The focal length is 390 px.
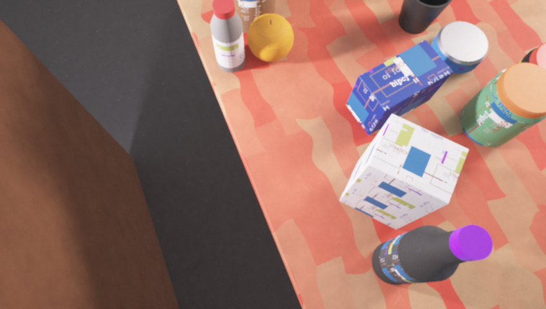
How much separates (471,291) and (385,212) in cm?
16.8

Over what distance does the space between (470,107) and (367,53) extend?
187 mm

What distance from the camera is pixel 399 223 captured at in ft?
1.776

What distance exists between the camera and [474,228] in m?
0.346

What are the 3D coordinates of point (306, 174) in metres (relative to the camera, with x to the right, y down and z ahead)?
(0.050, 0.031, 0.600)

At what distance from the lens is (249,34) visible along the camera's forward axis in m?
0.622

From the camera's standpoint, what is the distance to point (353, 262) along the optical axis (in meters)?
0.558

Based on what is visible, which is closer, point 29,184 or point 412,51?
point 412,51

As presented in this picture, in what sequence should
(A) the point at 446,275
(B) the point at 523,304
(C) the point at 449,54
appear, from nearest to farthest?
1. (A) the point at 446,275
2. (B) the point at 523,304
3. (C) the point at 449,54

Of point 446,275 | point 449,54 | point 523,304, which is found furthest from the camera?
point 449,54

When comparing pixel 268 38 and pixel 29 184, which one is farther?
pixel 29 184

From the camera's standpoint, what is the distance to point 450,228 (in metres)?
0.578

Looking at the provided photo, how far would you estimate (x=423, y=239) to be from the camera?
1.337 ft

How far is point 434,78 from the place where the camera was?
1.829ft

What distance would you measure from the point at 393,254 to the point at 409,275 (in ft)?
0.103

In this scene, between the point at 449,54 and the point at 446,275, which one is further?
the point at 449,54

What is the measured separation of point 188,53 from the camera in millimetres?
1765

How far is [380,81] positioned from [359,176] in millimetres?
164

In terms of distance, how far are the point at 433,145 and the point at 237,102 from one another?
319mm

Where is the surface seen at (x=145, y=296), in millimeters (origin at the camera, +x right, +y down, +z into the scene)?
(-343, 381, 1058)

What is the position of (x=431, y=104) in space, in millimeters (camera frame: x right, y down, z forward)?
(258, -82, 645)

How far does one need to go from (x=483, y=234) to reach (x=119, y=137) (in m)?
1.523

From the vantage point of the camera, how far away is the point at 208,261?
1.467 m
